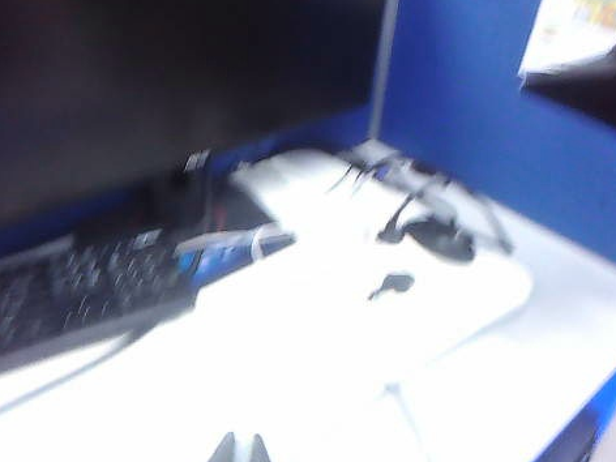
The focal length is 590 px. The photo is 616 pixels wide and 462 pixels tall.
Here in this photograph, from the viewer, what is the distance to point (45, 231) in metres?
0.791

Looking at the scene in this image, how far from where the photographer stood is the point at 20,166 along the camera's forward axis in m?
0.549

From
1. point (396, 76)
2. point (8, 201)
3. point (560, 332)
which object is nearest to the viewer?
point (8, 201)

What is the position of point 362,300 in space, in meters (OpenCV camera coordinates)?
(0.068, 0.087, 0.746)

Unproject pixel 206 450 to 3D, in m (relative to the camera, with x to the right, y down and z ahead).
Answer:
(-0.095, 0.207, 0.569)

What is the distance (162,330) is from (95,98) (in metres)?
0.273

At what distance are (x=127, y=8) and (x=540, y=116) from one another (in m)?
0.638

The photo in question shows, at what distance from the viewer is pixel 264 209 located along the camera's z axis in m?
0.895

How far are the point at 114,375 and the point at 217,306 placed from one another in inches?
5.63

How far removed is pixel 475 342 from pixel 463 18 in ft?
1.725

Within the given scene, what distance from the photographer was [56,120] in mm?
552

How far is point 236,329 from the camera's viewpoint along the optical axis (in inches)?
27.36

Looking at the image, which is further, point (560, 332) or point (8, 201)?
point (560, 332)

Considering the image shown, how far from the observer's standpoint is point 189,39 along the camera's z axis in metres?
0.616

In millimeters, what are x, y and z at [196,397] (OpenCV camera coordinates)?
(-115, 171, 619)

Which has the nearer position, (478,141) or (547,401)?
(547,401)

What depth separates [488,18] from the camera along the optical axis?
2.995 ft

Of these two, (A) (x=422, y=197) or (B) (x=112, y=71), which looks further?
(A) (x=422, y=197)

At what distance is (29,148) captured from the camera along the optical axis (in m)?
0.546

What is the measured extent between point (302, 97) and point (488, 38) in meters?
0.344

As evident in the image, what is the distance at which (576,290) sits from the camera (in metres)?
0.853

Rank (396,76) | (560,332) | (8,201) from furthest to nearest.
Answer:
(396,76), (560,332), (8,201)

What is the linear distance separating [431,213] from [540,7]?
1.091 ft
